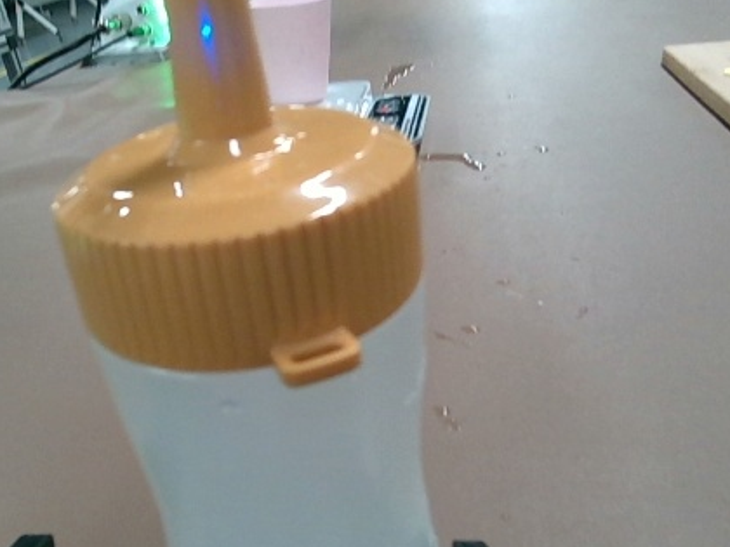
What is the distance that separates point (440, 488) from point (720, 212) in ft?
0.93

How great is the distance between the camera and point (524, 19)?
1.05 meters

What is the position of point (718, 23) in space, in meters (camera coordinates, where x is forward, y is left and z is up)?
(0.888, -0.435, 0.309)

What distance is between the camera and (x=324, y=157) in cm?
8.0

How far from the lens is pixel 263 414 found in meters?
0.08

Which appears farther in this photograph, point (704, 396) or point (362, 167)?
point (704, 396)

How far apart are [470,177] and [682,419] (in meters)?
0.28

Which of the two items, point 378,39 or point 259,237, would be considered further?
point 378,39

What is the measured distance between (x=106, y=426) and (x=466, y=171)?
0.34 metres

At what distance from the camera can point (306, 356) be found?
78mm

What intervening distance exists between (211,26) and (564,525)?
0.20 m

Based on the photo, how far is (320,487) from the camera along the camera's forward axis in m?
0.10

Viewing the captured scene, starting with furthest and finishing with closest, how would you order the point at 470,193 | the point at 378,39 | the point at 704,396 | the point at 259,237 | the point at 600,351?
the point at 378,39 → the point at 470,193 → the point at 600,351 → the point at 704,396 → the point at 259,237

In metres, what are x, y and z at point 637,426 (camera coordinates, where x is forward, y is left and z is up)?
(0.268, -0.105, -0.060)

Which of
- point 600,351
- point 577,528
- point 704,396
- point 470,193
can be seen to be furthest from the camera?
point 470,193

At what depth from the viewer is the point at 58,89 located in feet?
3.07

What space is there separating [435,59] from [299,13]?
0.35 metres

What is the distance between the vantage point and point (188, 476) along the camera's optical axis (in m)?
0.09

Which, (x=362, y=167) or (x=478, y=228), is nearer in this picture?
(x=362, y=167)

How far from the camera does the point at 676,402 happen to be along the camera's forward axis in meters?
0.28

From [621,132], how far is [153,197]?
549 mm

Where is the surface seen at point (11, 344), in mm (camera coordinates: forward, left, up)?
(353, 195, -39)

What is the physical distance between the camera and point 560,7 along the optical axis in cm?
110.9
